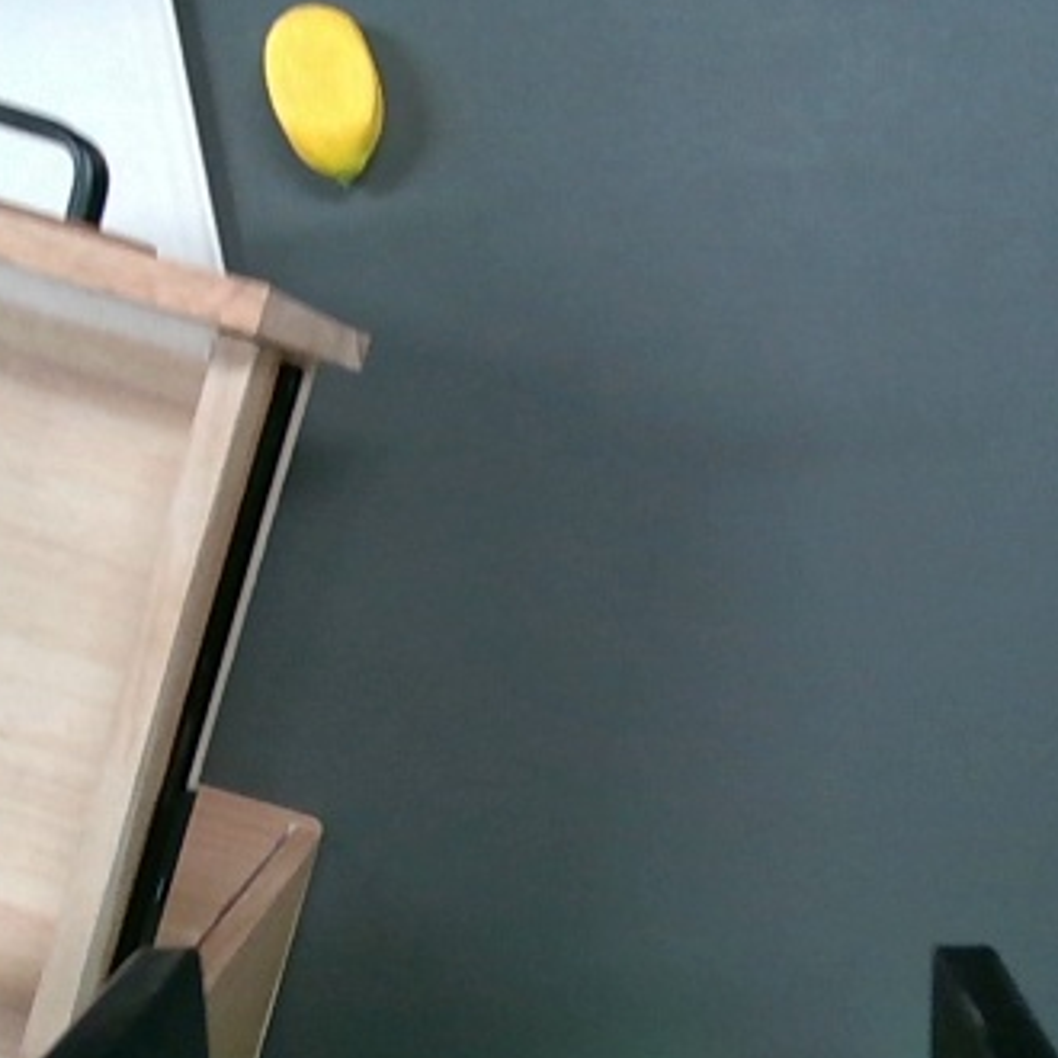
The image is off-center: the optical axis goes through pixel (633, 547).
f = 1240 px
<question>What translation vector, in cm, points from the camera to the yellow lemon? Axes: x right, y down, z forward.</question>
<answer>-15.3, -22.8, 60.4</answer>
